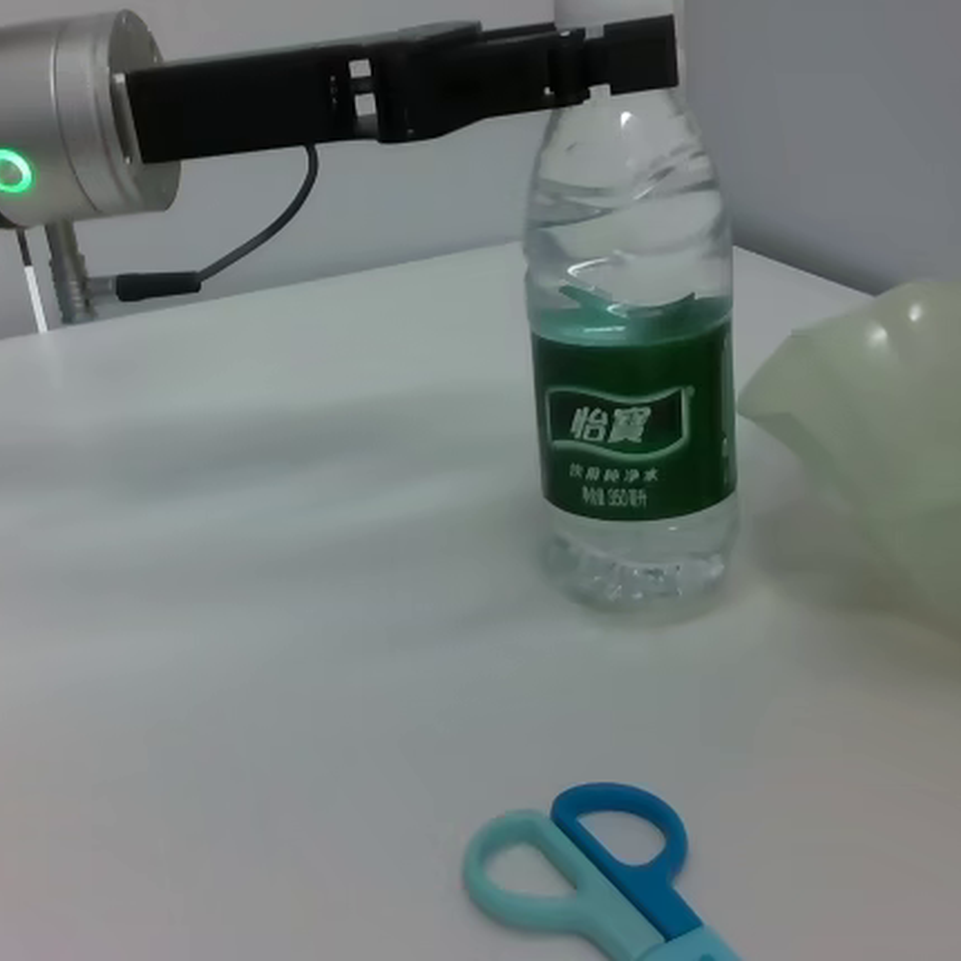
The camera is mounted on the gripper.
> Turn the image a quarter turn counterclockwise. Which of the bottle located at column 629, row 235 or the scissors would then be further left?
The bottle.
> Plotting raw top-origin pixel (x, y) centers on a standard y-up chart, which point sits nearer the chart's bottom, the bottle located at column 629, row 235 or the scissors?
The bottle.
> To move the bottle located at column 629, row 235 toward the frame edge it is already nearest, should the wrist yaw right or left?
Left.
